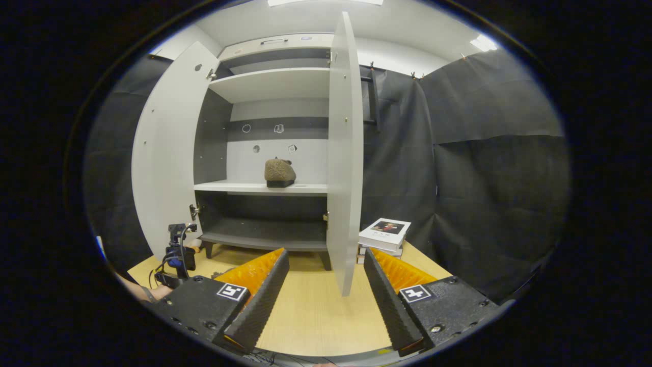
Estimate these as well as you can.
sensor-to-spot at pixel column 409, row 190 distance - 102.5 cm
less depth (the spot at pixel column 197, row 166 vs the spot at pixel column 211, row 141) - the spot at pixel column 197, row 166
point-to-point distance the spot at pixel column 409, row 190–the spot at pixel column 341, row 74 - 99.0 cm
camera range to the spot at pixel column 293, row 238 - 49.6 cm
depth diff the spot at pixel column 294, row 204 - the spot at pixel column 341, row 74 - 45.2 cm
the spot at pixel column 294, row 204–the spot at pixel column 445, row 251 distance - 113.6 cm
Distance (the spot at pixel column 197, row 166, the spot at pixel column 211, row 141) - 15.3 cm
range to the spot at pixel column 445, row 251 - 87.8 cm
